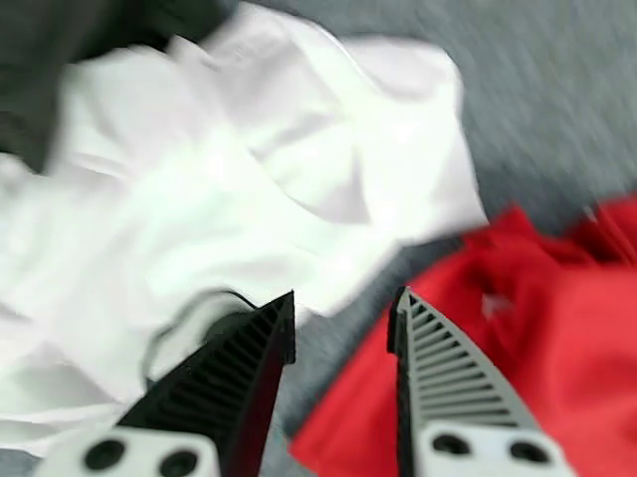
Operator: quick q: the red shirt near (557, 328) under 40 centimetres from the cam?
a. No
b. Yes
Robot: b
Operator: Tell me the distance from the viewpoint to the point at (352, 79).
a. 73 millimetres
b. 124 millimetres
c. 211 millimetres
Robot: c
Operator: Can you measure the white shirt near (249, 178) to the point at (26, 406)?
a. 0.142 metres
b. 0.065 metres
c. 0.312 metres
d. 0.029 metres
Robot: a
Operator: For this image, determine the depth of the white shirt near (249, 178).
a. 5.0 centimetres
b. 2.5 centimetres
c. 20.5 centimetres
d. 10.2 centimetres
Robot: c
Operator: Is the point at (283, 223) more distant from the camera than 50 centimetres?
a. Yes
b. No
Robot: b
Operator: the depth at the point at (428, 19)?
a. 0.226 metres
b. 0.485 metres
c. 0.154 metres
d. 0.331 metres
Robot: a
